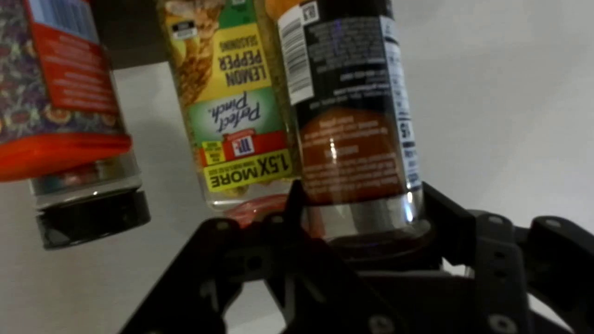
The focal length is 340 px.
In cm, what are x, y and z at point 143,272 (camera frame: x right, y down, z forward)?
(-16.9, 11.5, 36.9)

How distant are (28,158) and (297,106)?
0.098 meters

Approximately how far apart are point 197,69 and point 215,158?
0.045 m

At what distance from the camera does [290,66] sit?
131 millimetres

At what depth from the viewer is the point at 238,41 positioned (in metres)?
0.167

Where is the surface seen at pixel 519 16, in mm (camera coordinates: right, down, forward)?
(282, -192, 435)

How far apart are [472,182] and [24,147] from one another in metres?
0.454

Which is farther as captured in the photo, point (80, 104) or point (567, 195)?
point (567, 195)

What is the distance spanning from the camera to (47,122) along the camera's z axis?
0.115 m

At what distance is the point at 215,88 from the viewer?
16.8cm

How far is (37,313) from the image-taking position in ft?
1.147

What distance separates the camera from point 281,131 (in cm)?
17.0

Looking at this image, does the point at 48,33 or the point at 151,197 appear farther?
the point at 151,197

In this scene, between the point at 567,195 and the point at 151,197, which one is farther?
the point at 567,195

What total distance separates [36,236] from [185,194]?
0.150m

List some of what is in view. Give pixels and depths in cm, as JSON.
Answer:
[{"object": "lemon pepper bottle", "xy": [231, 93], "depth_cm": 16.8}]

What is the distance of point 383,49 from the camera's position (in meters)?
0.123

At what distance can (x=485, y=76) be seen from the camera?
0.433m
